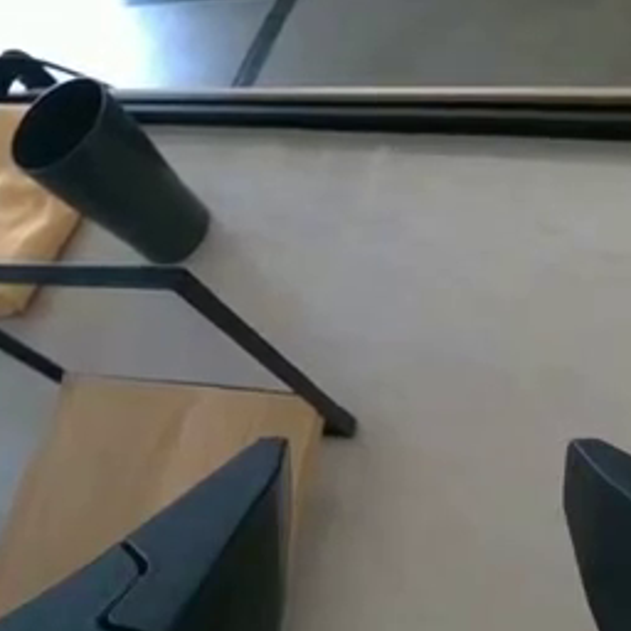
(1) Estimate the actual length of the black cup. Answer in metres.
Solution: Roughly 0.142 m
